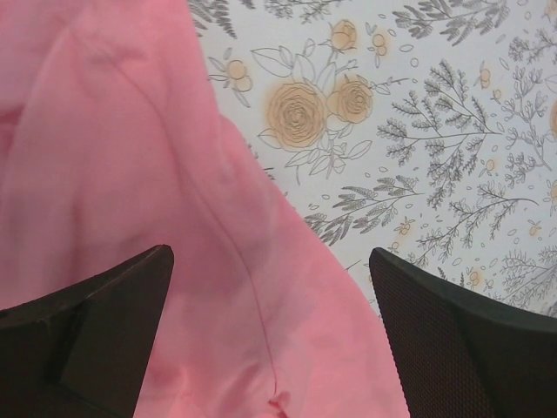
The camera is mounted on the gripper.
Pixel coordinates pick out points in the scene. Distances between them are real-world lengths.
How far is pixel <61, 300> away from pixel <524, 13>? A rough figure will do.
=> 35 centimetres
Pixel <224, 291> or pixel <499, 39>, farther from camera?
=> pixel <499, 39>
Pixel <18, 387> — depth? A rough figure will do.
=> 6 centimetres
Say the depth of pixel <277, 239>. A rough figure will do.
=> 19 centimetres
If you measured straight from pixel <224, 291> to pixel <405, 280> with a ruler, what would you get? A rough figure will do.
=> 9 centimetres
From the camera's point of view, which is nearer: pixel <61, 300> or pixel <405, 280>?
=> pixel <61, 300>
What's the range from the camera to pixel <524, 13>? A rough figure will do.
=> 26 centimetres
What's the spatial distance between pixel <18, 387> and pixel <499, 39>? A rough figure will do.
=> 33 centimetres
